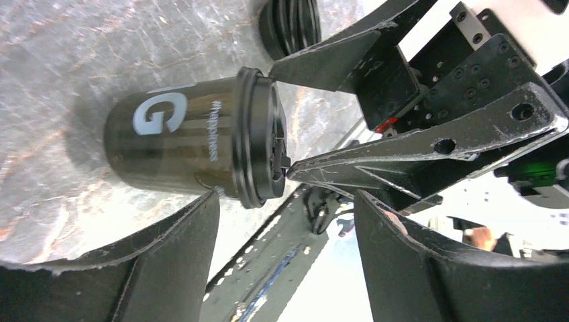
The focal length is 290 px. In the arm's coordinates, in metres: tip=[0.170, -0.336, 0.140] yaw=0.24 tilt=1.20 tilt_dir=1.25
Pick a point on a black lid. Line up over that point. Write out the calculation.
Black lid: pixel (262, 161)
Where the gripper would land: (259, 196)
Gap right in the image ~ -0.008 m
Gap up in the image ~ 0.018 m
Image right, in the arm's axes = (cos(yaw), sin(yaw)) = (cos(0.24), sin(0.24)) = (0.971, 0.238)
Image up, in the arm's axes = (-sin(yaw), cos(yaw)) = (-0.238, 0.971)
Move = gap right * image right + gap up * image up = -0.008 * (0.971, 0.238) + 0.018 * (-0.238, 0.971) = (-0.012, 0.016) m
Target = tip + move = (0.170, -0.336) + (-0.012, 0.016) = (0.158, -0.320) m
Distance to move = sqrt((-0.012)**2 + 0.016**2) = 0.02000 m
Lined up already (within 0.02 m)? 0.02000 >= 0.02, so no
